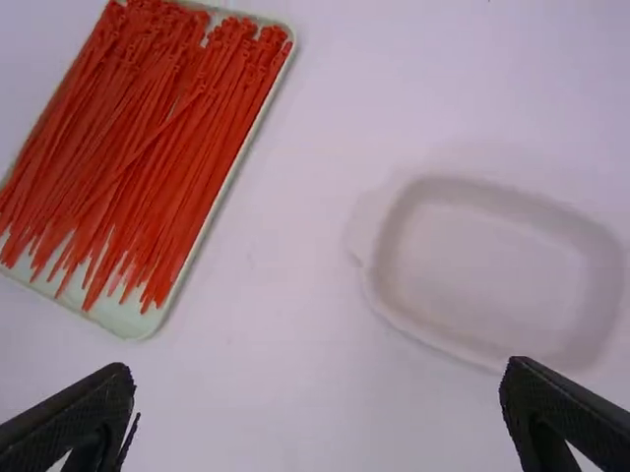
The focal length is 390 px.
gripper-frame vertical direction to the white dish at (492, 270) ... down
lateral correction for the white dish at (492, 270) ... right
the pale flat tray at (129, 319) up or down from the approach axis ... down
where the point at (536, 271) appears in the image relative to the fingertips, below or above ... above
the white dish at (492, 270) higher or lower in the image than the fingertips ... higher
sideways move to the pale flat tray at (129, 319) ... 18.5 centimetres left
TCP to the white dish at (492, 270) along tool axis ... 21.8 centimetres
